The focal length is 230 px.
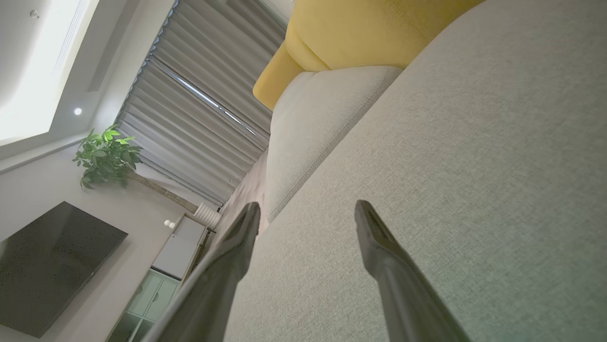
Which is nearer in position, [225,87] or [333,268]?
[333,268]

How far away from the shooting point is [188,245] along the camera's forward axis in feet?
8.998

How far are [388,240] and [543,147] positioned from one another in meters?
0.149

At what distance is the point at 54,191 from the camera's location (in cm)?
248.1

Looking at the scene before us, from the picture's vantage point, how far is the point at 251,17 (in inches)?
123.56

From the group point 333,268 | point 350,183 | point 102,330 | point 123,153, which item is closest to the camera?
point 333,268

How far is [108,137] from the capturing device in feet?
9.603

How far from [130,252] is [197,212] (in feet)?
3.208

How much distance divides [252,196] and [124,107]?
2656mm

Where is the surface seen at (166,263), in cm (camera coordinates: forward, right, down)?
(237.6, -141.4, 76.2)

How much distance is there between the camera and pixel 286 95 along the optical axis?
2.018 meters

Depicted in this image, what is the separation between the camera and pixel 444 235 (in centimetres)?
16.9

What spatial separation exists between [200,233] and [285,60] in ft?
7.700

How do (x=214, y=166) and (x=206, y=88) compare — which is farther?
(x=214, y=166)

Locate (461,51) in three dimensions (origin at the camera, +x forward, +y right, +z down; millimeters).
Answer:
(285, 199, -174)

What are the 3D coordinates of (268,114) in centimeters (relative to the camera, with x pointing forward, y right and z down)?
(367.7, -55.2, -118.3)

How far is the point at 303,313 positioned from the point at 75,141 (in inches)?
174.53

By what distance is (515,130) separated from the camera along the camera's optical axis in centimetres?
16.8

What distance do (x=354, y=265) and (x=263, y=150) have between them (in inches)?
150.34

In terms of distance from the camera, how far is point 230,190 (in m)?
4.175

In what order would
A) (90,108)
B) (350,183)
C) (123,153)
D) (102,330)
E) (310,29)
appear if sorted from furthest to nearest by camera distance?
(90,108), (123,153), (102,330), (310,29), (350,183)

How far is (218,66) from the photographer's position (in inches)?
131.85

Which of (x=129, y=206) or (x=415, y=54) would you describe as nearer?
(x=415, y=54)
